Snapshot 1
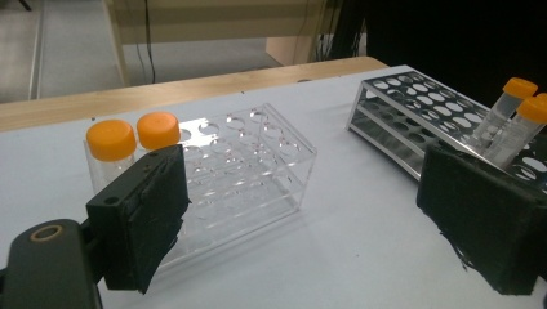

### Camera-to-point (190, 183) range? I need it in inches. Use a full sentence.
Point (190, 183) lies at roughly 7.2 inches from the camera.

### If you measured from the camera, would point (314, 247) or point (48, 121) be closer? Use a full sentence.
In the comparison between point (314, 247) and point (48, 121), the closer to the camera is point (314, 247).

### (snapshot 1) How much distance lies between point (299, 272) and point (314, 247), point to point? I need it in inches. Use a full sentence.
Point (299, 272) and point (314, 247) are 1.0 inches apart.

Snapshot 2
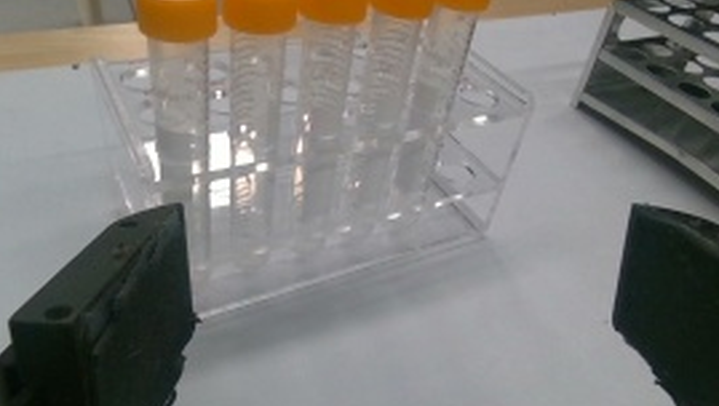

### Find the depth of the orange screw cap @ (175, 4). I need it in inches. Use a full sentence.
Seen from the camera, the orange screw cap @ (175, 4) lies at a depth of 5.7 inches.

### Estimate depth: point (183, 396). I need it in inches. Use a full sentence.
Point (183, 396) is at a depth of 7.5 inches.

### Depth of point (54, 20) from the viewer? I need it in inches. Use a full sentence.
By my estimate, point (54, 20) is 76.5 inches from the camera.

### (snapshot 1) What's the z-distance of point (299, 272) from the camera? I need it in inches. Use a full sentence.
Seen from the camera, point (299, 272) lies at a depth of 8.6 inches.

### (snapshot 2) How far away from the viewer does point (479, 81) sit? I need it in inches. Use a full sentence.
By my estimate, point (479, 81) is 9.6 inches from the camera.

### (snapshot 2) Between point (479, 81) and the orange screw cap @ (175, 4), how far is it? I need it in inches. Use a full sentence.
From the orange screw cap @ (175, 4) to point (479, 81) it is 5.4 inches.

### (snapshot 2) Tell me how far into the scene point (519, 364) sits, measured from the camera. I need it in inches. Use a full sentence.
Along the camera's viewing axis, point (519, 364) is 8.7 inches out.

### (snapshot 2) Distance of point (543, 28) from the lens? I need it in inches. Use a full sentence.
Relative to the camera, point (543, 28) sits at a depth of 19.7 inches.

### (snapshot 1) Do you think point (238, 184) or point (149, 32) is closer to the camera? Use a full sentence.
Depth-wise, of point (238, 184) and point (149, 32), the nearer is point (238, 184).

